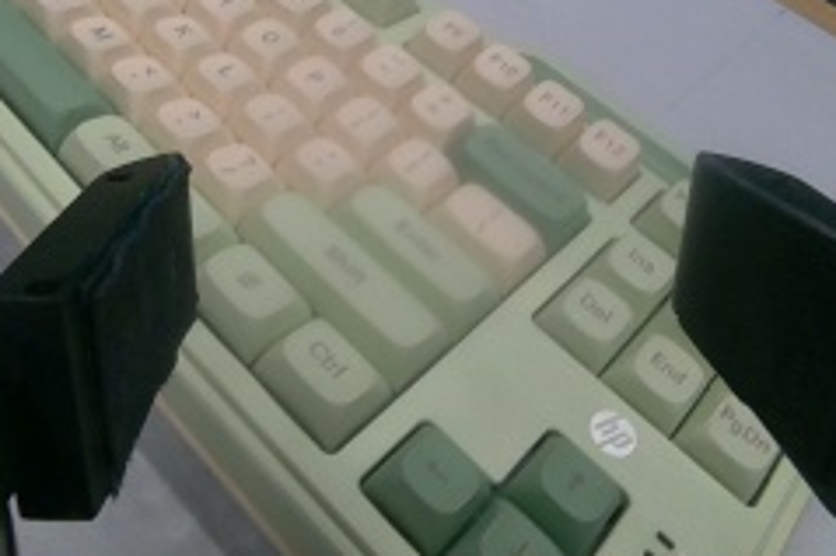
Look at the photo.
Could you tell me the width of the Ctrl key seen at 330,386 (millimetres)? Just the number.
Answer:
21
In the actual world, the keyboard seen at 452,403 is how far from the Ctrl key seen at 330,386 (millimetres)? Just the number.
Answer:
27
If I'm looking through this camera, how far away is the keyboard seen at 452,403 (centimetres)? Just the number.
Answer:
15.5
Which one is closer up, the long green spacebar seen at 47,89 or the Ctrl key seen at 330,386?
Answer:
Ctrl key
